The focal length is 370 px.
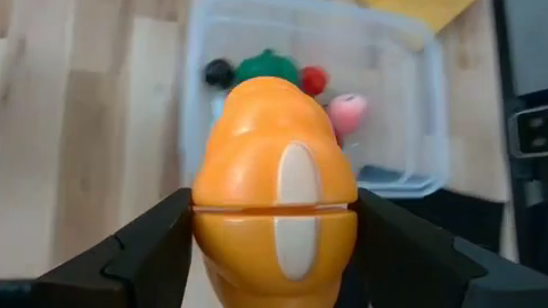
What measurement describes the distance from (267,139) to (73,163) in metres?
0.215

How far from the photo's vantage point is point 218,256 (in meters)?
0.089

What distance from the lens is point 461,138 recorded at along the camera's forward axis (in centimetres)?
36.6

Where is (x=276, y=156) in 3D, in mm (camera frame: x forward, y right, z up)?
(89, 0, -1)

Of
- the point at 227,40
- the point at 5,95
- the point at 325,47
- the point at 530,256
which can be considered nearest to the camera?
the point at 5,95

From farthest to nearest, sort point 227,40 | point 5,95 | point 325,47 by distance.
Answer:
point 325,47, point 227,40, point 5,95

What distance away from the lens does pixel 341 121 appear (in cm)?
29.7

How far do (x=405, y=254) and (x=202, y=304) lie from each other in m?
0.226

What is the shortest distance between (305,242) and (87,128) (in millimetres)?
229

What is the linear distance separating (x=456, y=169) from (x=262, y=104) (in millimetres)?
313

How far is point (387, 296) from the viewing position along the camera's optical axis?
3.37 inches

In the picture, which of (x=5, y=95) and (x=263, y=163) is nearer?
(x=263, y=163)

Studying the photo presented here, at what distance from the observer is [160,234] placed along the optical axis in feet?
0.238

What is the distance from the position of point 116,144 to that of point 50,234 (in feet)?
0.250

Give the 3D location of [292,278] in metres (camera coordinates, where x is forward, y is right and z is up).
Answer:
(0.086, 0.004, -0.029)

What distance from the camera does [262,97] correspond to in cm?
10.1

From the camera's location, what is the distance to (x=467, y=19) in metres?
0.390

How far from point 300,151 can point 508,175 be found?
364mm

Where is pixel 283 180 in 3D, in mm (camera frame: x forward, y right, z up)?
(87, 2, -6)

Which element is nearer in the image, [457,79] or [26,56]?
[26,56]

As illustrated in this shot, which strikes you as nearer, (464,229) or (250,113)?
(250,113)

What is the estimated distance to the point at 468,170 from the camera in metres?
0.364

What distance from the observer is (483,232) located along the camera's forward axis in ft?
1.124
